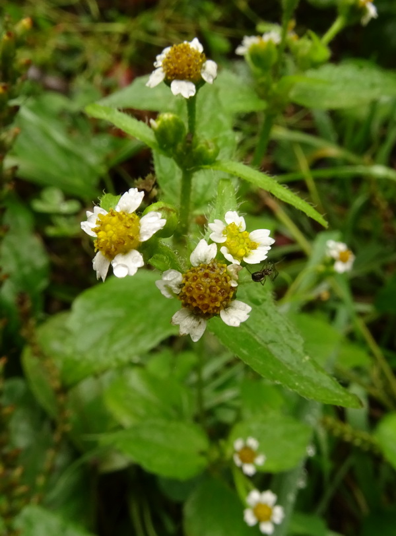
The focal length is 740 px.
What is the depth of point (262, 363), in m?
0.055
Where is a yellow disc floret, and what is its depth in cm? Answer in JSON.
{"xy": [206, 289], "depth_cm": 5.3}
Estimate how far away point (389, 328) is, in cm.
10.4
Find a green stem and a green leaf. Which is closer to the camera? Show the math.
Green stem: at (263, 140), depth ≈ 7.7 cm
Green leaf: at (278, 350), depth ≈ 5.7 cm
Depths: 5.7 < 7.7
Answer: green leaf
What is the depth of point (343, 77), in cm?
8.4
